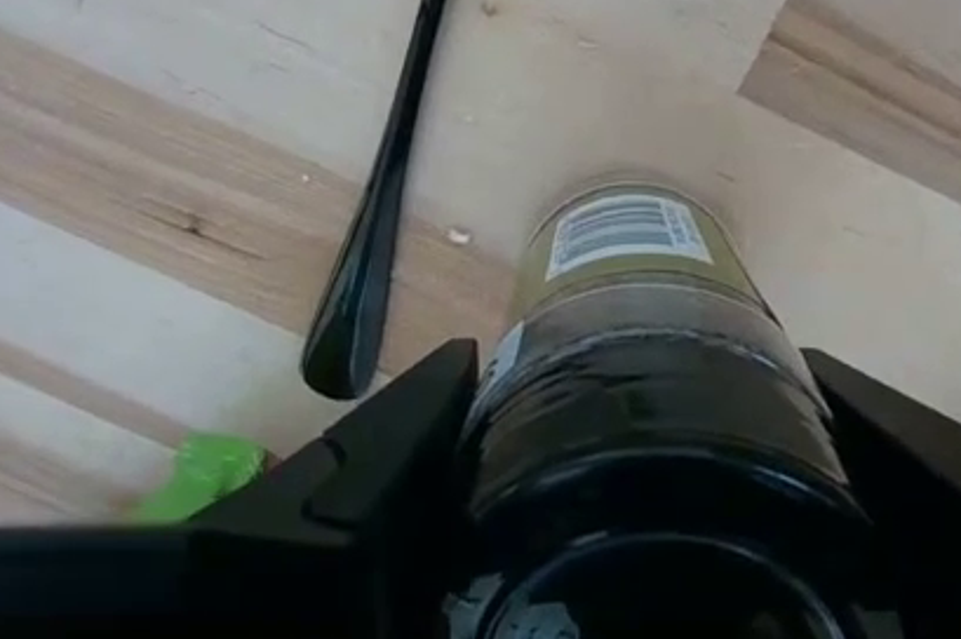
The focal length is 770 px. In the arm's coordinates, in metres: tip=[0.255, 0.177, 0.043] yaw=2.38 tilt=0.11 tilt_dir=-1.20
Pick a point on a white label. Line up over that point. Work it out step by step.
White label: at (628, 224)
Where the gripper would land: (639, 378)
Error right in the picture ≈ -0.002 m
Error up in the picture ≈ 0.017 m
Picture right, in the arm's axes = (cos(yaw), sin(yaw)) = (cos(2.38), sin(2.38)) = (-0.724, 0.690)
Picture up, in the arm's axes = (-sin(yaw), cos(yaw)) = (-0.690, -0.724)
Move = error right × picture right + error up × picture up = -0.002 × (-0.724, 0.690) + 0.017 × (-0.690, -0.724) = (-0.010, -0.014) m
Goal = tip + move = (0.255, 0.177) + (-0.010, -0.014) = (0.245, 0.163) m
Length of the move = √((-0.010)² + (-0.014)²) = 0.017 m
Lined up to begin with (within 0.02 m)? 0.017 < 0.02, so yes
